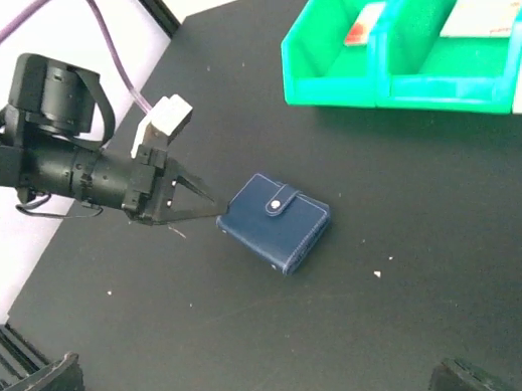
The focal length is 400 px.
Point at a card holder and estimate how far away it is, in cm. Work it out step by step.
Pixel: (272, 216)
Edge pixels: (252, 250), (297, 189)
Size in the image = sqrt((297 - 252)^2 + (250 - 189)^2) = 76 px
Real size ≈ 7.7 cm
Depth = focal length * real size / size in the image = 400 * 7.7 / 76 = 40.5 cm
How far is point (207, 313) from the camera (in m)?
0.43
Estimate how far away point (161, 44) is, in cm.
89.5
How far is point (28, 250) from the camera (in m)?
0.76
